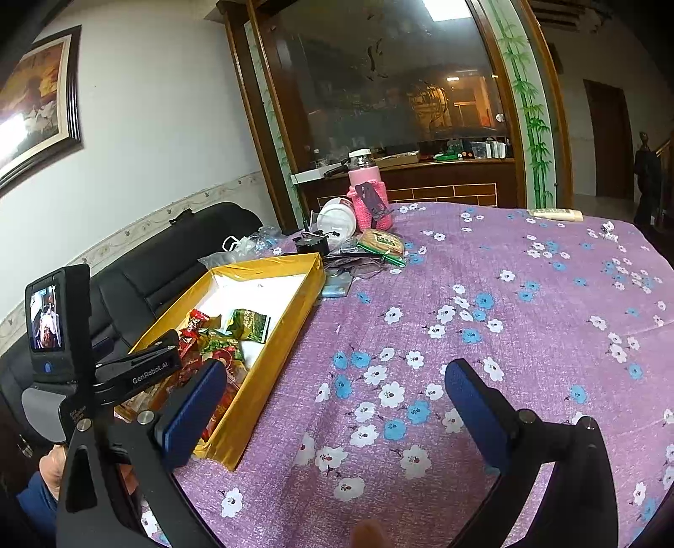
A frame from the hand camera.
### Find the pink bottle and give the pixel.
(364, 174)

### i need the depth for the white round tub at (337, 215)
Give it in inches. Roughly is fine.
21

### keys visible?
no

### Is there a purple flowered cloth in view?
yes

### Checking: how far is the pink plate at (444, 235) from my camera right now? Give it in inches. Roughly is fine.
not in view

